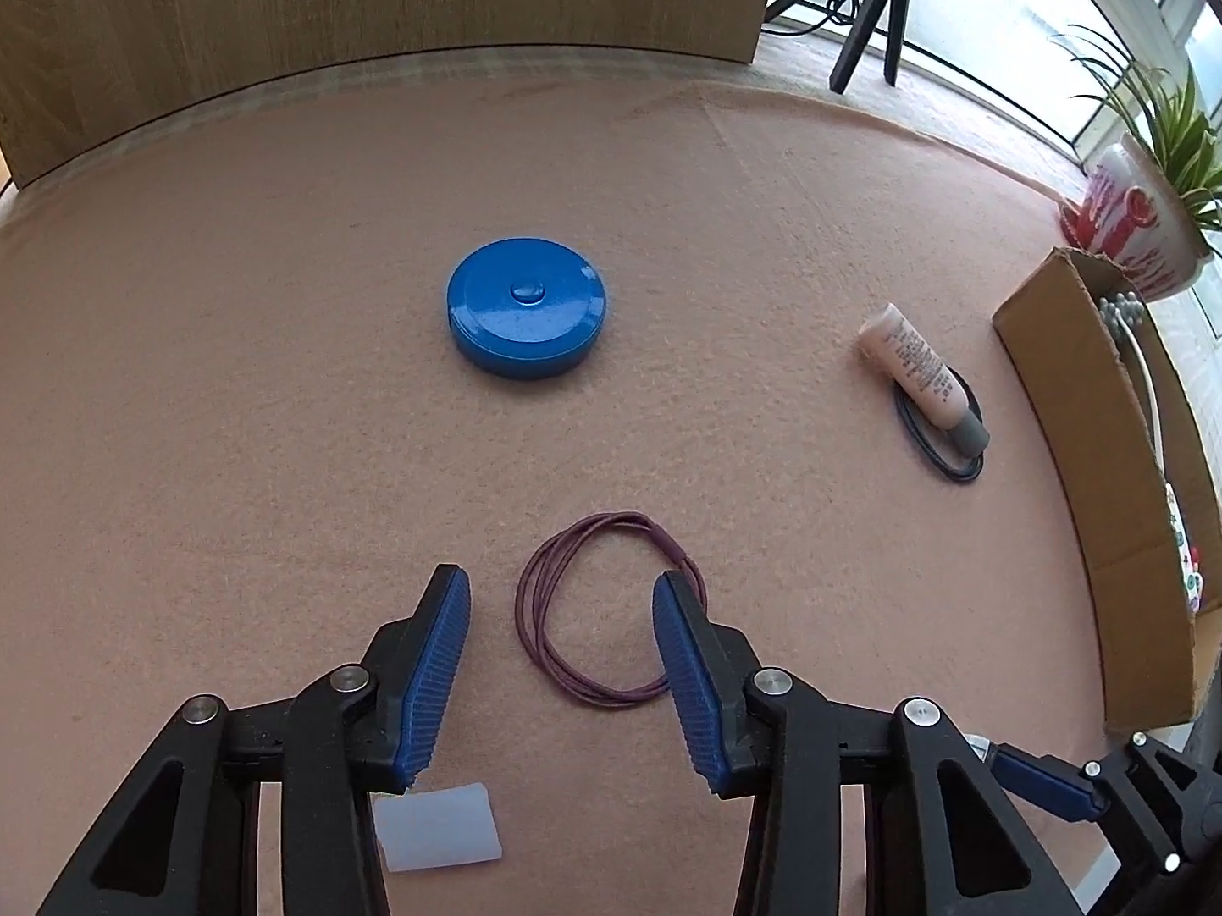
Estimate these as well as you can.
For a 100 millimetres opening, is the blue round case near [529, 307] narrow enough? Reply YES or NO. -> YES
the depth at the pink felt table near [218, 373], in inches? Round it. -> 6 inches
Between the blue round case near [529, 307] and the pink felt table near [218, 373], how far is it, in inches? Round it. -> 4 inches
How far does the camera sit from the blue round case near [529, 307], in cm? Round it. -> 15 centimetres
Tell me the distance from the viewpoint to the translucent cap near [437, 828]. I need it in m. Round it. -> 0.10 metres
